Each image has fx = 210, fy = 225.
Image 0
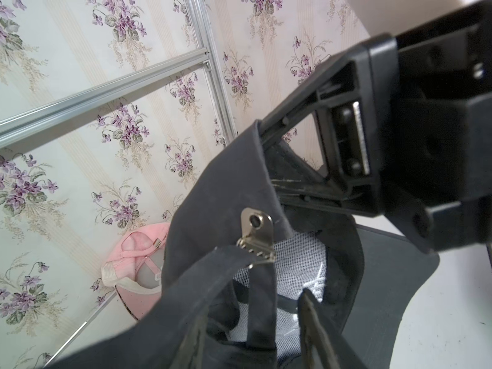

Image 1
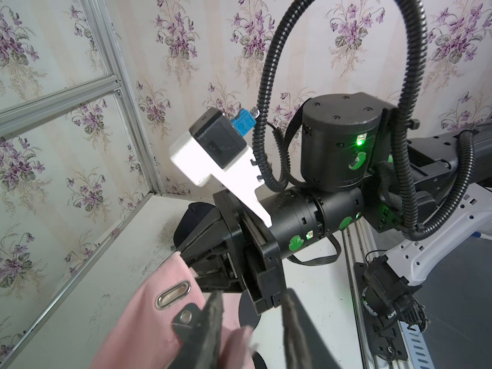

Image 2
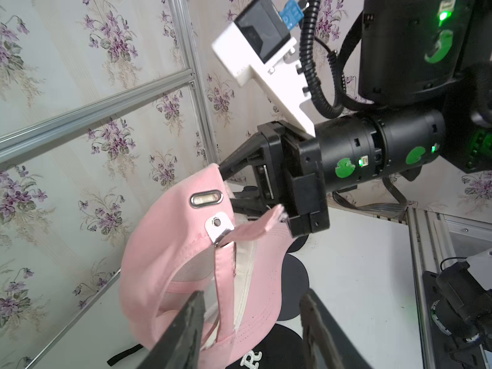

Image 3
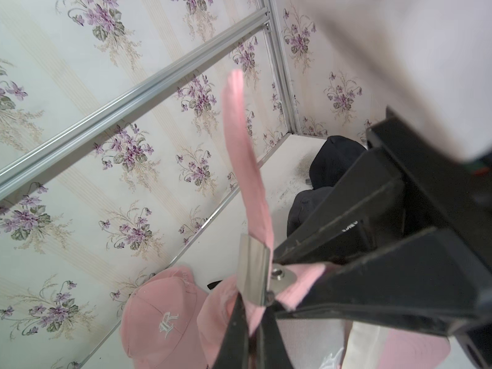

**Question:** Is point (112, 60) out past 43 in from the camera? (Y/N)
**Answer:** N.

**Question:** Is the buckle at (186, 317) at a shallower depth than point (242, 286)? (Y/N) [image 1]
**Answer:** Y.

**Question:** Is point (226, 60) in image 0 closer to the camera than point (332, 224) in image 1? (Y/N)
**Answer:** N.

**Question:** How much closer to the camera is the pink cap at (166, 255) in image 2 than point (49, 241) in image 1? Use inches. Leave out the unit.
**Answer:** 15.8

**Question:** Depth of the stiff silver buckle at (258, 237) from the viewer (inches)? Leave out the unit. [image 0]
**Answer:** 3.3

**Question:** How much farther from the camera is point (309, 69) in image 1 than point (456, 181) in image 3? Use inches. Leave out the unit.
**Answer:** 18.7

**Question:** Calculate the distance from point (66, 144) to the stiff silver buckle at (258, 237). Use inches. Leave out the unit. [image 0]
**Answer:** 21.0

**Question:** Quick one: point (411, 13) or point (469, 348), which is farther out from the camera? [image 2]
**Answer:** point (469, 348)

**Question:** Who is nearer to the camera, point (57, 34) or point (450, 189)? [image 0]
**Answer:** point (450, 189)

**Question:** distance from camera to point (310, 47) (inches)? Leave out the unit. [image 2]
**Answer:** 5.7

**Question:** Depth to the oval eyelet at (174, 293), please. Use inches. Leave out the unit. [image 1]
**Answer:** 6.0

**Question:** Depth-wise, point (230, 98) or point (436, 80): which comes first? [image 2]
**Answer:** point (436, 80)

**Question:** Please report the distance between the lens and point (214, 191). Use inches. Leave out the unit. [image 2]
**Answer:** 5.9

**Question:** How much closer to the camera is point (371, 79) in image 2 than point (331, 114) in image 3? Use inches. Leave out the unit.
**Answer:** 23.7

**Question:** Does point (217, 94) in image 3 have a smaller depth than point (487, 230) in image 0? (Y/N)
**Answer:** N.

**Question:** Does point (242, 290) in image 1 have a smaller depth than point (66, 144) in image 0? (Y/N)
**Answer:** Y.

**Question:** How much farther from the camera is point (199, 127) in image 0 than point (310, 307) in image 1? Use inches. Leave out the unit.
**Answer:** 8.9

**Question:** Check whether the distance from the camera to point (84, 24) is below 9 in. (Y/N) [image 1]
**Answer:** N.

